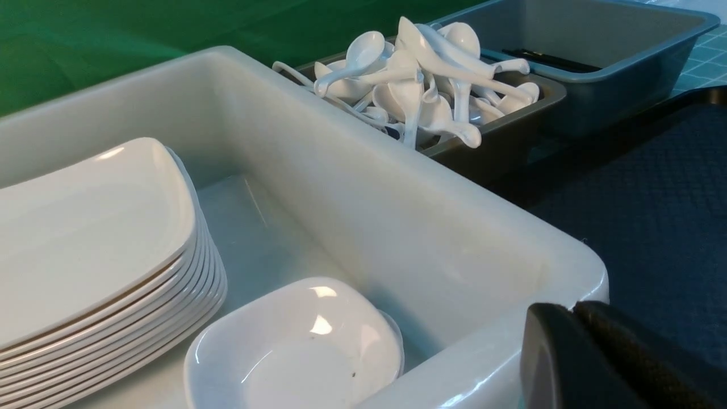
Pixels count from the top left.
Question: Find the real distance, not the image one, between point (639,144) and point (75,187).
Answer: 57.8 centimetres.

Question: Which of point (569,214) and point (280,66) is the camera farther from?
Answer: Point (280,66).

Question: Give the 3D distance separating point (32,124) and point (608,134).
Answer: 60.7 centimetres.

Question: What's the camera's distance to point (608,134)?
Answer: 57.7 centimetres.

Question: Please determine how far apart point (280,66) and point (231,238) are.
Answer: 24.0 centimetres.

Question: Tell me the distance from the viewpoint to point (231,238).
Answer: 53.1 centimetres.

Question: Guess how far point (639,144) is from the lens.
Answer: 55.5 centimetres.

